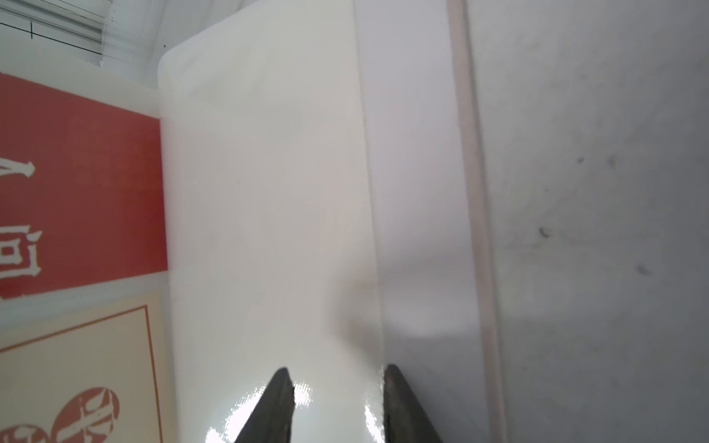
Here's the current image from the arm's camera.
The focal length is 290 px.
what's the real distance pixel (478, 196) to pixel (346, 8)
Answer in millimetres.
83 millimetres
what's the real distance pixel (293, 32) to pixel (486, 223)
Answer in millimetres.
110 millimetres
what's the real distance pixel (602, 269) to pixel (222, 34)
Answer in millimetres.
187 millimetres
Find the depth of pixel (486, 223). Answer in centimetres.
8.0 centimetres
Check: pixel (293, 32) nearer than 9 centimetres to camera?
no
